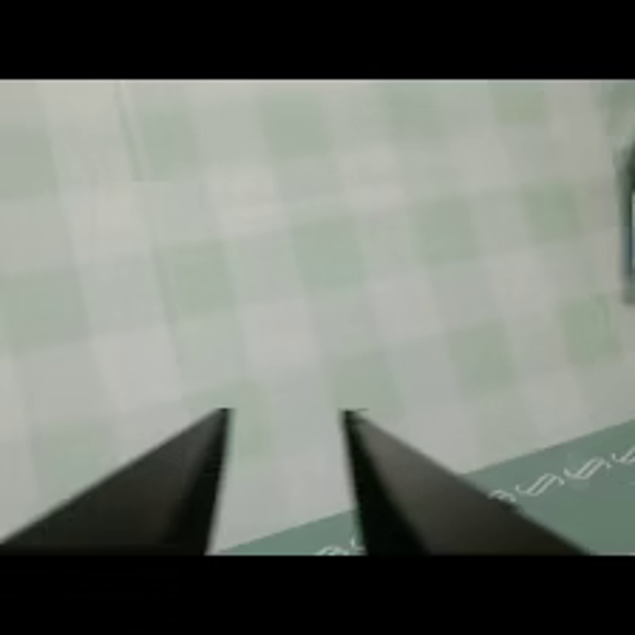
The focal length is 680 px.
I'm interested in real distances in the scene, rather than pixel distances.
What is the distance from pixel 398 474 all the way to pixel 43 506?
0.909ft

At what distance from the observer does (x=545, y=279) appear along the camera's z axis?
0.422m

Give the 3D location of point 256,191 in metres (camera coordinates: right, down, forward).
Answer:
(-0.022, -0.077, 0.380)

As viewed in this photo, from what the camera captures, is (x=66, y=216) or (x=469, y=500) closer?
(x=469, y=500)

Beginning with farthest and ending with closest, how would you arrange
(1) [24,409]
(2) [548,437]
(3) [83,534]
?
(2) [548,437]
(1) [24,409]
(3) [83,534]

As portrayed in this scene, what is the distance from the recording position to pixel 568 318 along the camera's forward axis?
42.1cm

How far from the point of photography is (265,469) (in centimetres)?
35.4

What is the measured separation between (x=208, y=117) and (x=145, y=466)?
32.3 centimetres

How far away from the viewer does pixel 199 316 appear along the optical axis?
0.359 m

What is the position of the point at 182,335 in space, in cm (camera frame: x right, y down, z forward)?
(-5.9, 0.4, 35.5)

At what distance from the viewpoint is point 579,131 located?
0.448 m

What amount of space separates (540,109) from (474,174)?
0.233 feet

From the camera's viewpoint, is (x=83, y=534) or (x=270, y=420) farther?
(x=270, y=420)

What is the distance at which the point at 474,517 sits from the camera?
75mm

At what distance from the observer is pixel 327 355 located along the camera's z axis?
37.5cm

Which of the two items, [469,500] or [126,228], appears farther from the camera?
[126,228]

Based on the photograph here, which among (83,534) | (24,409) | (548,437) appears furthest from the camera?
(548,437)

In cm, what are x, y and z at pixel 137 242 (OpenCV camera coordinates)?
(-8.3, -4.5, 35.7)

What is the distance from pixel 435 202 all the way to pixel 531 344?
0.103m

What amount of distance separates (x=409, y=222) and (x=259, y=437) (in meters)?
0.155

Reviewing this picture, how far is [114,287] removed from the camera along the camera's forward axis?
1.148ft

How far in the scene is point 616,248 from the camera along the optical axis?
440 millimetres

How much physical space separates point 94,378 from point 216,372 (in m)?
0.061
